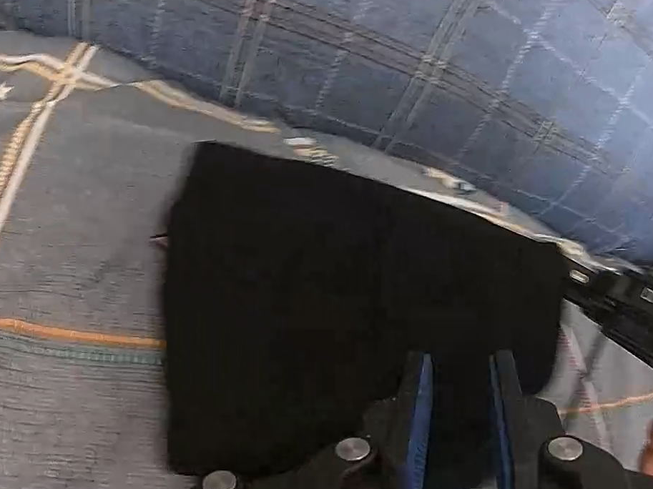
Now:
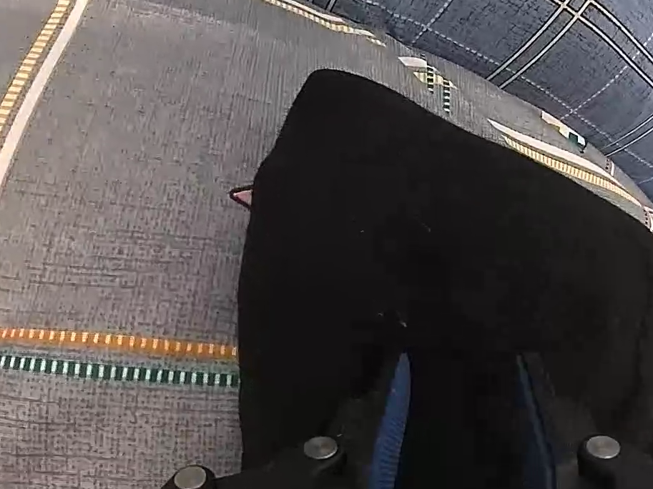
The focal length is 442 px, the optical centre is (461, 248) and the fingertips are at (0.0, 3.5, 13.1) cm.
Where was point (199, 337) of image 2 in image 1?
[129, 332]
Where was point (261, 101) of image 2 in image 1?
[177, 178]
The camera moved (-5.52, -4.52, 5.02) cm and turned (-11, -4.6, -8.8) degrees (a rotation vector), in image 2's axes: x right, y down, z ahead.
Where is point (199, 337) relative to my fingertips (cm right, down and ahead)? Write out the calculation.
Match in image 1: (129, 332)
Lens distortion: large, but it mostly cancels out here
Corrected for the turn = (129, 332) rotated by (11, 4.6, 8.8) degrees = (181, 198)
Shift in y = 198 - 337 = -139 px
Pixels from centre = 198 - 248 = -50 px
Depth = (focal length * move down - pixels from centre * move ahead) / shift = (442 * (-4.52) - (-50) * 5.02) / (-139) = (-1997.84 - (-251)) / (-139) = -1746.84 / (-139) = 12.6 cm
Right of the camera ≈ -8.7 cm
Down from the camera ≈ 3.0 cm
From the fingertips = (right, down, depth) - fingertips = (-8.7, 3.0, 12.6) - (0.0, 3.5, 13.1) = (-8.7, -0.5, -0.5) cm
Between the fingers? no
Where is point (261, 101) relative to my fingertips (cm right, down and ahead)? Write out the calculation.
Match in image 1: (177, 178)
Lens distortion: too large to triangulate
Depth ≈ 17.6 cm
Right of the camera ≈ -9.0 cm
Down from the camera ≈ -6.6 cm
From the fingertips = (right, down, depth) - fingertips = (-9.0, -6.6, 17.6) - (0.0, 3.5, 13.1) = (-9.0, -10.1, 4.5) cm
Between the fingers? no
